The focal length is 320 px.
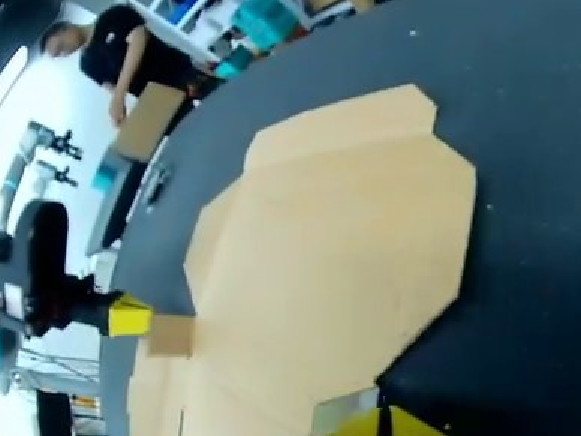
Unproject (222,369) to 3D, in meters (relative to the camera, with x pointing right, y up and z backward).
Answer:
(-0.056, -0.107, -0.212)

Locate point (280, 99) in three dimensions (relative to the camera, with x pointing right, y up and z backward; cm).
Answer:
(-1.8, 13.3, -33.7)

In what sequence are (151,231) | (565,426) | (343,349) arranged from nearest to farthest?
(565,426)
(343,349)
(151,231)

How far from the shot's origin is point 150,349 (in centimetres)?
24.2

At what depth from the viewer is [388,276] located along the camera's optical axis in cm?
14.2

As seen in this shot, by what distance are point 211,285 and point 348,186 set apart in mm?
146

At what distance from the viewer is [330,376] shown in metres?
0.143

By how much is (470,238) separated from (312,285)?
0.301ft

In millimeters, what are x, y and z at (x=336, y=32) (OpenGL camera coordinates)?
(37, 238, -347)

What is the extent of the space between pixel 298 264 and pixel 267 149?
132 mm

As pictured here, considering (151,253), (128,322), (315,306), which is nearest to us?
(315,306)

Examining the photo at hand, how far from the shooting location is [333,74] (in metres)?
0.286

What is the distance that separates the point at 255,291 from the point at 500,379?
0.541ft

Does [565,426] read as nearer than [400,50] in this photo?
Yes

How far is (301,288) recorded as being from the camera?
183mm

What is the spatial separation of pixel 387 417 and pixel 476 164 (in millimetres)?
126

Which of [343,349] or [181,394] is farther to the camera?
[181,394]

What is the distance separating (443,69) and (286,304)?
19.2cm

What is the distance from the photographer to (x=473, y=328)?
105 millimetres

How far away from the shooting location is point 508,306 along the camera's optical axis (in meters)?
0.098

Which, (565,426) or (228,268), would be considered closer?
(565,426)

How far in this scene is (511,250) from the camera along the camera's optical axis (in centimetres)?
10.7

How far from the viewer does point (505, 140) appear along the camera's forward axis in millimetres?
131
